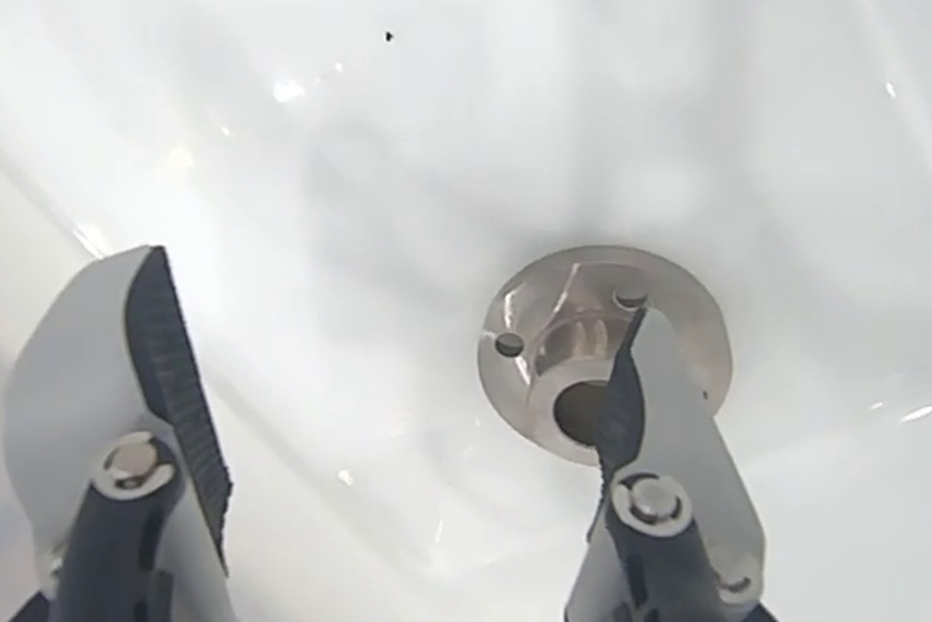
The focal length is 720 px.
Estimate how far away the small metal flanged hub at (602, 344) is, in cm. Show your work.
True size ≈ 5.3 cm
Edges: (487, 397), (711, 296)
Size in the image = √((711 − 487)² + (397 − 296)²) = 246 px
Distance from the camera = focal length × true size ÷ size in the image = 720 × 5.3 ÷ 246 = 15.5 cm
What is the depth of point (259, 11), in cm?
14.7
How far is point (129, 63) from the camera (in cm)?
16.1
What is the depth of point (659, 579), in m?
0.08
